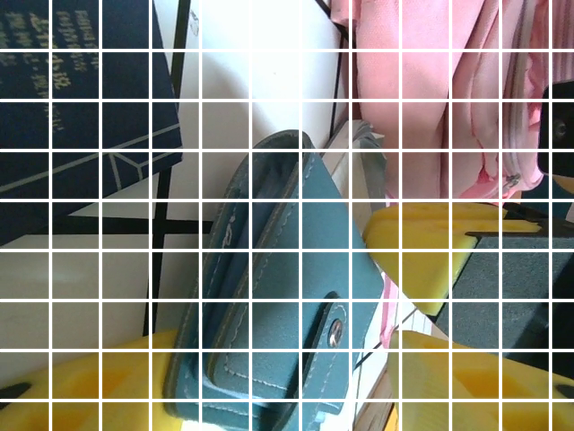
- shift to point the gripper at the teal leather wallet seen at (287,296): 0 centimetres to the left; 1 centimetre up.
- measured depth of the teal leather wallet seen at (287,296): 9 centimetres.
